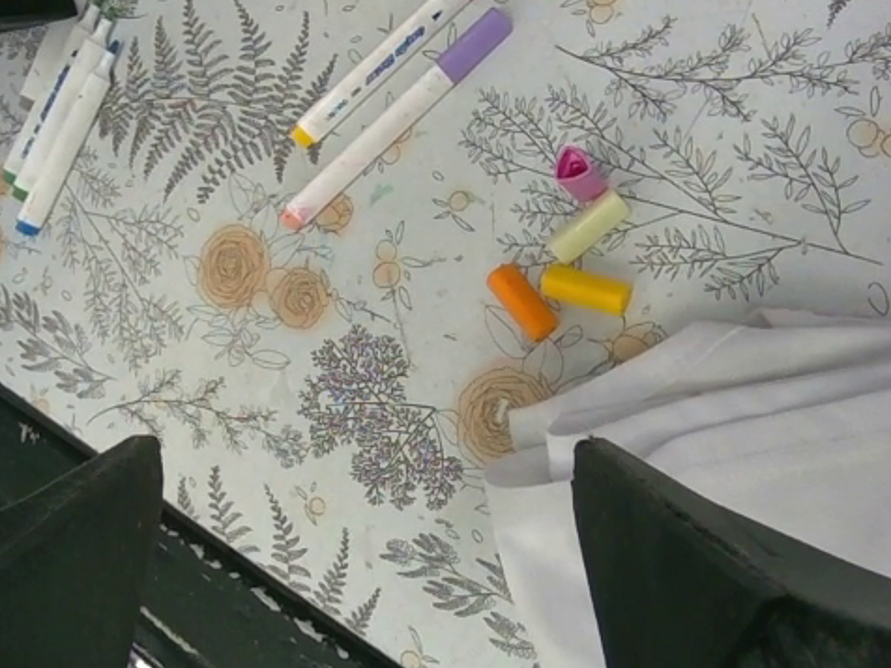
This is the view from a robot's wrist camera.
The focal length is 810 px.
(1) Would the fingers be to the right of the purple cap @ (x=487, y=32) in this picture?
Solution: No
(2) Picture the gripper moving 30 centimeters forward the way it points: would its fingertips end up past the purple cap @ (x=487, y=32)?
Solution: Yes
